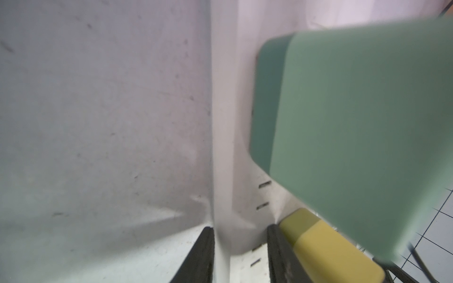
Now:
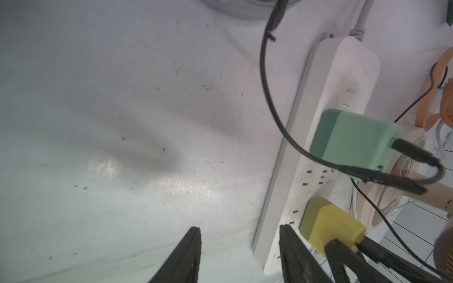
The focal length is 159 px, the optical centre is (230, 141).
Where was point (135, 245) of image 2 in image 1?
out of view
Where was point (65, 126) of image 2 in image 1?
out of view
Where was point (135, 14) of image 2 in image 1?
out of view
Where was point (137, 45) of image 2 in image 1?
out of view
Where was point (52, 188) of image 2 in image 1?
out of view
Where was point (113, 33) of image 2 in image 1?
out of view
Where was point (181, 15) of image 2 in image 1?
out of view
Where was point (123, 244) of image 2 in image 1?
out of view
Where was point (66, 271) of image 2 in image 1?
out of view
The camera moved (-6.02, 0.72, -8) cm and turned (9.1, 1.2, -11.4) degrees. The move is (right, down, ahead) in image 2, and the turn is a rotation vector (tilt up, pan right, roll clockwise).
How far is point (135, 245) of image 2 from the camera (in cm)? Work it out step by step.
Same point in image 1: out of view, so can't triangulate
Depth: about 12.3 cm
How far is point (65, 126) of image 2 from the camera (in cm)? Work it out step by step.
Same point in image 1: out of view, so can't triangulate
Depth: about 8.2 cm
